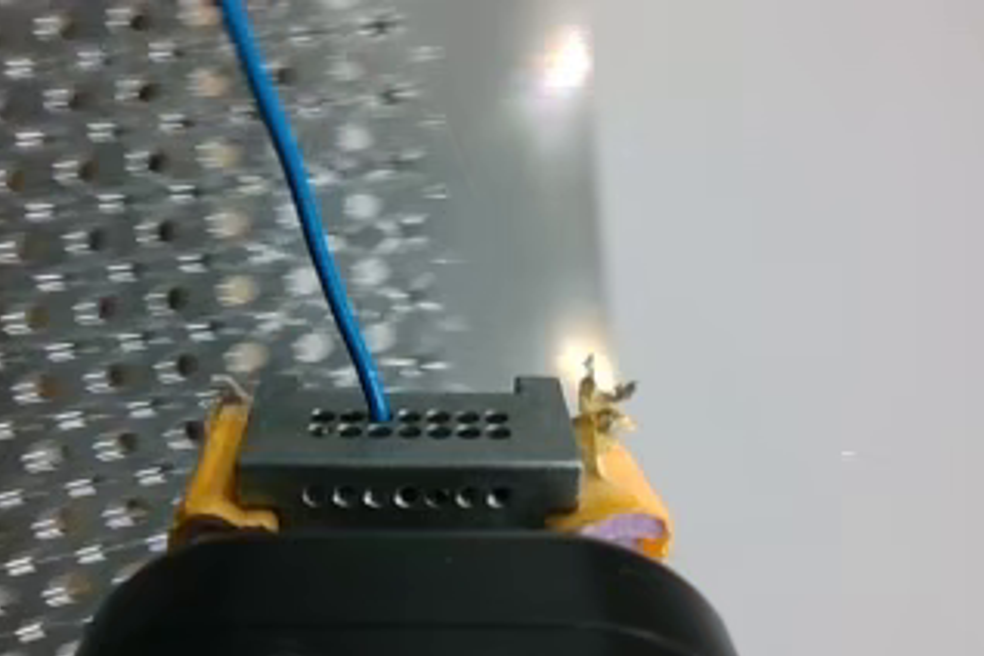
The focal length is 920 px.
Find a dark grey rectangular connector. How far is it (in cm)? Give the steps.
Location: (468, 465)
Endpoints: (242, 453), (577, 453)
Size in pixels = 577 - 242 = 335 px
Real size ~ 4.2 cm
Depth = focal length * real size / size in pixels = 920 * 4.2 / 335 = 11.5 cm
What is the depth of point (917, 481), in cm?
30.6
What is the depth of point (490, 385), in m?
0.29
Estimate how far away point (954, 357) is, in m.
0.30
